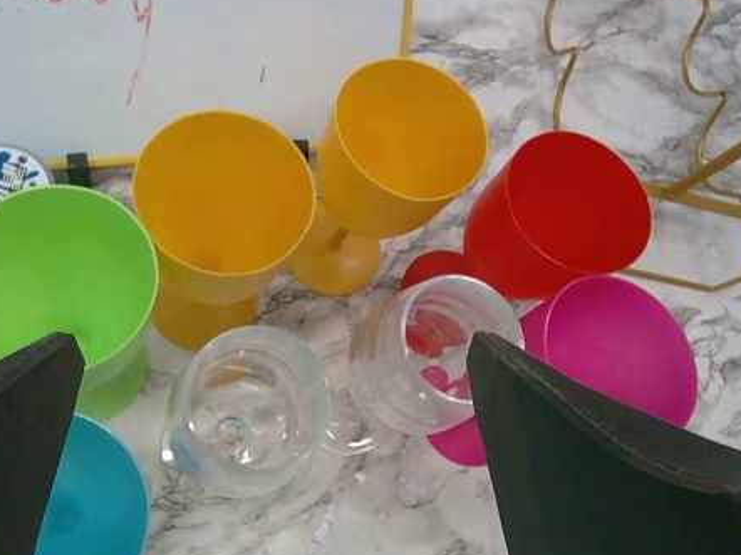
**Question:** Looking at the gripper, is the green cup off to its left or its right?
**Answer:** left

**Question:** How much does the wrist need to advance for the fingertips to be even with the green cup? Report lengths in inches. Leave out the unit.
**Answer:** 5.1

